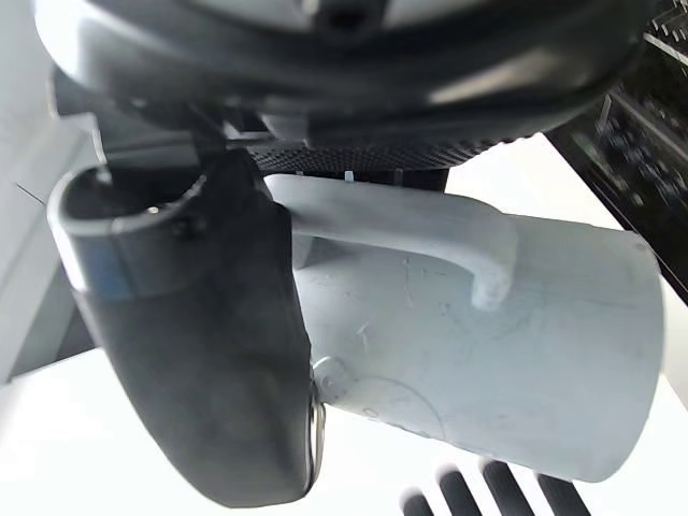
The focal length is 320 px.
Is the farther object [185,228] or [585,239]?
[585,239]

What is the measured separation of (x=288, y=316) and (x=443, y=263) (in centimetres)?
4.1

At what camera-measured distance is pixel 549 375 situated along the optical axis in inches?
2.83

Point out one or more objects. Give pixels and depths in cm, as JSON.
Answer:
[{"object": "smooth pale-grey handled cup", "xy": [515, 343], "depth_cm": 7.4}]

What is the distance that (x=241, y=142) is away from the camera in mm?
57

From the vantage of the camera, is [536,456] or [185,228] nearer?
[185,228]

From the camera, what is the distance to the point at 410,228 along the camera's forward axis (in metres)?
0.07

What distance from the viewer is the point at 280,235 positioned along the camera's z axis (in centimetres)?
6.1

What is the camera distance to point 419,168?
0.245 ft

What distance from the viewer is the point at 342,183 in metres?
0.07

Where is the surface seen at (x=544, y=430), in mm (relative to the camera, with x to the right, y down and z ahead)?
(43, 37, 73)

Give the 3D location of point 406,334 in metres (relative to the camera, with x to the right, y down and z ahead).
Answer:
(0.014, 0.017, 0.078)

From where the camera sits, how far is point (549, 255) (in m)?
0.08

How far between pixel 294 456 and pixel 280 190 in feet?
0.19

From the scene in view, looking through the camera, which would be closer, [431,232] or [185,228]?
[185,228]

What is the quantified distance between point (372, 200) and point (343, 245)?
20mm

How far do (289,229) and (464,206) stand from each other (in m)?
0.04

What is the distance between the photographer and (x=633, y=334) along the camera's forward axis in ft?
0.23
